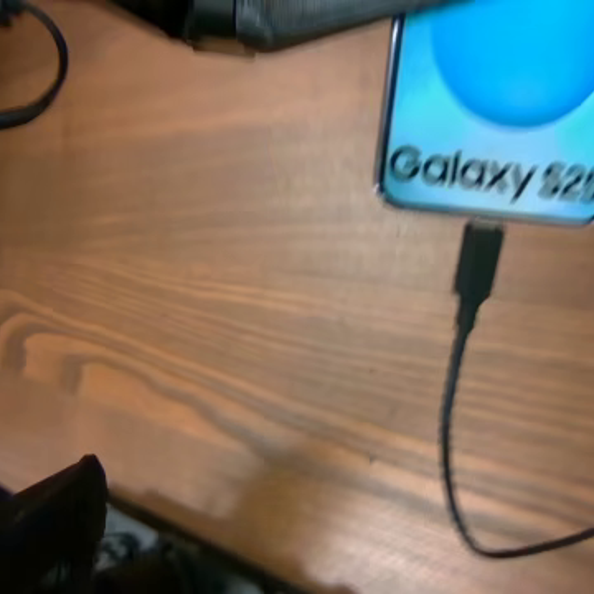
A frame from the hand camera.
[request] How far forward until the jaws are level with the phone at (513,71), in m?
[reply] approximately 0.082 metres
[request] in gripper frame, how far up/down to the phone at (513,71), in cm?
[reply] up: 6.6 centimetres
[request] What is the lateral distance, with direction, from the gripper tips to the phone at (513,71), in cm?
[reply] right: 3.9 centimetres
